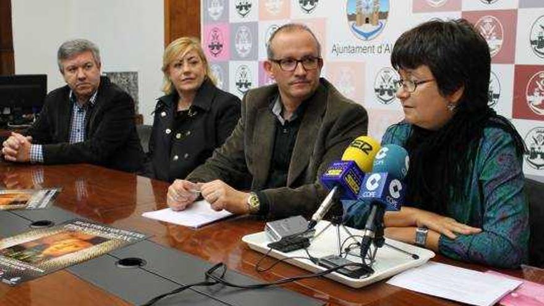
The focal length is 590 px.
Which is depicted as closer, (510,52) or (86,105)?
(510,52)

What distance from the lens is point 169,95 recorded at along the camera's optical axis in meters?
3.06

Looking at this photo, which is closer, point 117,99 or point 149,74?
point 117,99

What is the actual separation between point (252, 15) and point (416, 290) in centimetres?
266

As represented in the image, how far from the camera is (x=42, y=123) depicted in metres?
3.44

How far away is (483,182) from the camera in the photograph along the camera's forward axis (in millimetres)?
1575

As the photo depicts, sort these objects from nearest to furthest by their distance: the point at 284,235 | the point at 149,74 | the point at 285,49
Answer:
the point at 284,235, the point at 285,49, the point at 149,74

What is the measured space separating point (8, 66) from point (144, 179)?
4.20m

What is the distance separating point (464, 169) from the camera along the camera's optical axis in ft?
5.32

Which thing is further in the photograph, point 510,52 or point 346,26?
point 346,26

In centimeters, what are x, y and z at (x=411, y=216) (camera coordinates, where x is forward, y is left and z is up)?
(160, -38, -17)

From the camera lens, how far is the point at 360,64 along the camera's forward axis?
9.90 feet

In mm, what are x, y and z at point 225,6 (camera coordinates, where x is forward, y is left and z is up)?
(3816, 302, 949)

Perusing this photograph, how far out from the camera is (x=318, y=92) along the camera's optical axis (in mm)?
2223

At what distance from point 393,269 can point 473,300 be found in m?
0.19

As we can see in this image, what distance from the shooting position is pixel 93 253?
1488mm

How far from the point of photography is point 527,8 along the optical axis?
2438 mm

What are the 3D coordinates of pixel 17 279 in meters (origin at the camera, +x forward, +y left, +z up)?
(1.32, 0.57, -0.28)

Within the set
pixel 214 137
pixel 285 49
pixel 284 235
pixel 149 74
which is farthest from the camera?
pixel 149 74

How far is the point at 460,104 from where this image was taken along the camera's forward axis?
164cm

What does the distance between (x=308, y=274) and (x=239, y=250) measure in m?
0.26

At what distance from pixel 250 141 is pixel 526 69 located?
1193mm

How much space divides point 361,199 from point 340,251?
0.25 meters
